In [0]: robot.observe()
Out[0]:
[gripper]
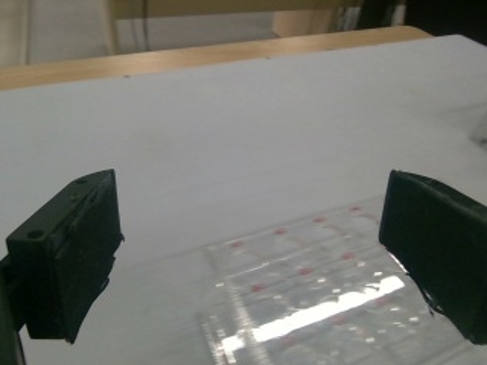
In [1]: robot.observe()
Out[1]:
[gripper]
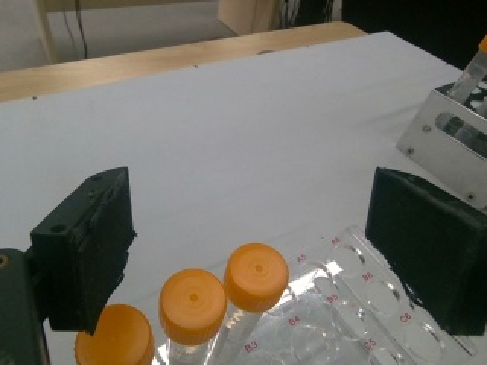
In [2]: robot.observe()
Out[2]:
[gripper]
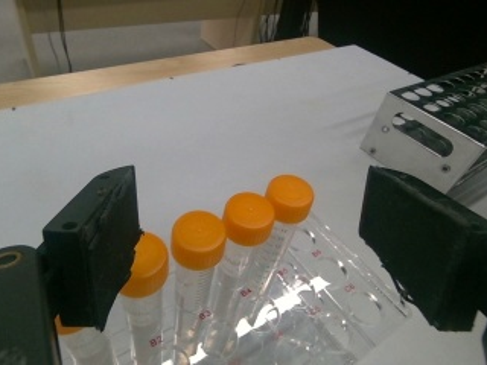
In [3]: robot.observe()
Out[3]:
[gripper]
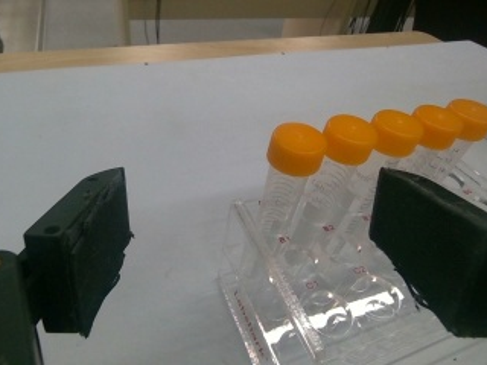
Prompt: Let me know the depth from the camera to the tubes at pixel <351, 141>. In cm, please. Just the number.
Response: 13

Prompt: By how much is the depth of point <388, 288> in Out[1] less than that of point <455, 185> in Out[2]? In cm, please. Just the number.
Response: 16

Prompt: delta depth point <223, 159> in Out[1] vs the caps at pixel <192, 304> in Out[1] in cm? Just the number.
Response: 23

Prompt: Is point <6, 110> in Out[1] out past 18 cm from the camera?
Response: Yes.

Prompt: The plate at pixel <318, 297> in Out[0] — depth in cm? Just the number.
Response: 22

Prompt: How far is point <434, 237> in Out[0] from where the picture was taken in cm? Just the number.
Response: 9

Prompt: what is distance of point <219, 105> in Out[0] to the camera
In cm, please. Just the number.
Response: 37

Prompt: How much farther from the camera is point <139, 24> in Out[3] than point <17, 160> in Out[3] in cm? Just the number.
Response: 129

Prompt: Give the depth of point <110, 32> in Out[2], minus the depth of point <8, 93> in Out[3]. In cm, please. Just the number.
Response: 190

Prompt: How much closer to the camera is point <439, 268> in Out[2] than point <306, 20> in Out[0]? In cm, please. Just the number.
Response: 181

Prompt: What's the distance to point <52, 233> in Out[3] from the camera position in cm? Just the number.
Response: 6

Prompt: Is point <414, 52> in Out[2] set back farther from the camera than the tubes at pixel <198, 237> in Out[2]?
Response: Yes.

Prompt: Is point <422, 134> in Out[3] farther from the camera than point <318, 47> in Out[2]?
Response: No.

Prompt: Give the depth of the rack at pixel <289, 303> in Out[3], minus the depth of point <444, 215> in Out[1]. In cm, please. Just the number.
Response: 5

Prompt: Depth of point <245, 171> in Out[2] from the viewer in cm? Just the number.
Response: 34

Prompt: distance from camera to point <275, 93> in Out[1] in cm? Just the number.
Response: 42

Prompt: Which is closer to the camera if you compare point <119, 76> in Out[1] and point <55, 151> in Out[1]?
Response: point <55, 151> in Out[1]

